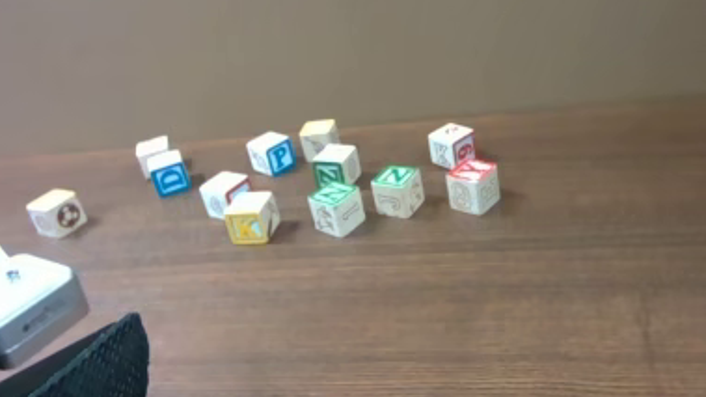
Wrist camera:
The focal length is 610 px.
Edge to edge, how wide is the bird cube at (397, 189) (centimetres)? Leave out the unit.
3.9
narrower than 5.5 cm, the large white cube at (472, 179)?
Yes
Any idea how far the large white cube at (472, 179) is from the bird cube at (397, 189) (centimetres)? Leave out the unit.
5.8
In this picture, how far from the camera is the large white cube at (472, 179) (centimetres)? Leave out the unit.
45.9
